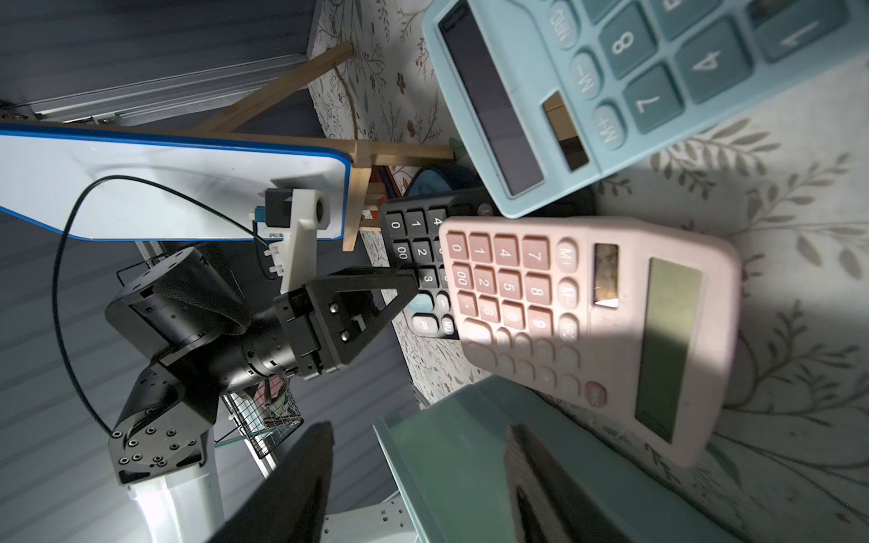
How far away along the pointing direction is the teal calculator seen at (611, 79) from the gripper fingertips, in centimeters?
7.3 cm or so.
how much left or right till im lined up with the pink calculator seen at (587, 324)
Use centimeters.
Approximately 9.2 cm right.
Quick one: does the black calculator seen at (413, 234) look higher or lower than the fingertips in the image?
The black calculator seen at (413, 234) is higher in the image.
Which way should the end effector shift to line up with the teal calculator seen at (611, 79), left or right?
The answer is right.
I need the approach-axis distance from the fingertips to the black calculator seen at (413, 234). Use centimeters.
14.9 cm or so.
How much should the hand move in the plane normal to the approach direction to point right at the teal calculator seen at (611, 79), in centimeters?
Move 7.2 cm right and 9.6 cm up.
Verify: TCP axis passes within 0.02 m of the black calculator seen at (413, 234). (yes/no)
Yes.
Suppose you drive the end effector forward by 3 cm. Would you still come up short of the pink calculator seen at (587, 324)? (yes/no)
Yes.
